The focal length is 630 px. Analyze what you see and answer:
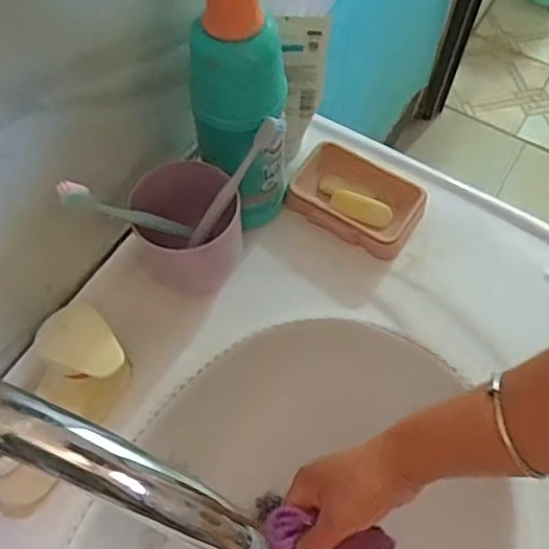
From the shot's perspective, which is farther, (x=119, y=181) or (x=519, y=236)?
(x=519, y=236)

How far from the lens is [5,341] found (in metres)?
0.468

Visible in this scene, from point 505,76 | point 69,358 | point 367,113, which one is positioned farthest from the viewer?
point 505,76

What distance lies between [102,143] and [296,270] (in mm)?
207

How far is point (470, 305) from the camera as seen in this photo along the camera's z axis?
564 millimetres

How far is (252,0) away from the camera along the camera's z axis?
396 millimetres

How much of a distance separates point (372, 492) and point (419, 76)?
116.4cm

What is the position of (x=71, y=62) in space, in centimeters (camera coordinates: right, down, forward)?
(-12.9, -13.5, 39.8)

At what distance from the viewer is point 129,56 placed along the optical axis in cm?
44.8

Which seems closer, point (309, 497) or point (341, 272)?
point (309, 497)

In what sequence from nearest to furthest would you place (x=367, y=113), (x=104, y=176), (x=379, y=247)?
(x=104, y=176), (x=379, y=247), (x=367, y=113)

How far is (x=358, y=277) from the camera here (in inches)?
22.54

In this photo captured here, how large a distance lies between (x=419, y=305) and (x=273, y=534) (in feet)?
0.759

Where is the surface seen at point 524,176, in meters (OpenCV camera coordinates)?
(0.586, -0.229, 1.471)

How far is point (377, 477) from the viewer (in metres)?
0.435

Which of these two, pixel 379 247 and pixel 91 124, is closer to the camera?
pixel 91 124

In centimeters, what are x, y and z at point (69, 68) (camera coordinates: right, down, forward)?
(-13.1, -13.1, 40.0)

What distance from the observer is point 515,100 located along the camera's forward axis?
1576 mm

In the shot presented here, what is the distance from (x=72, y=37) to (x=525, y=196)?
4.225 ft

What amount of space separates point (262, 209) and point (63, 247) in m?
0.174

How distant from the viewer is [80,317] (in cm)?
44.7

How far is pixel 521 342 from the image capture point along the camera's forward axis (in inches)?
21.34

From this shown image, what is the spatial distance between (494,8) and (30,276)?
155.6 cm
